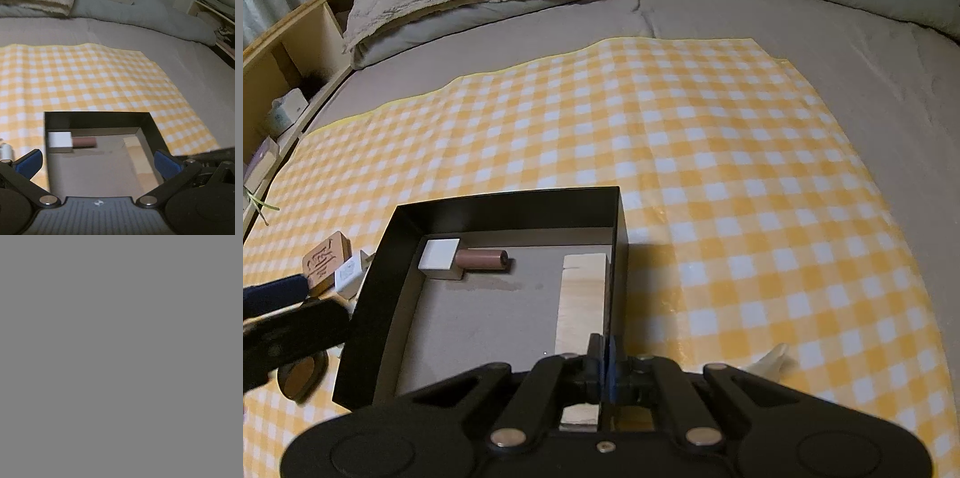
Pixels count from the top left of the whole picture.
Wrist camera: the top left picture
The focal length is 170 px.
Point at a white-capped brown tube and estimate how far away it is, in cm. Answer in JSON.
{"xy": [84, 142], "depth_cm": 29.1}
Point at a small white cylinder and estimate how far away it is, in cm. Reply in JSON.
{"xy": [7, 151], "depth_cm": 23.8}
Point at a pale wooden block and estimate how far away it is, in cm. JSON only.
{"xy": [141, 163], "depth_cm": 28.7}
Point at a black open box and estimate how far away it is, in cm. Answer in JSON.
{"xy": [99, 114], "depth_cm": 29.1}
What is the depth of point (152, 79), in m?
0.541
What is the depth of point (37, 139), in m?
0.288
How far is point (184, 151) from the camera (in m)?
0.356
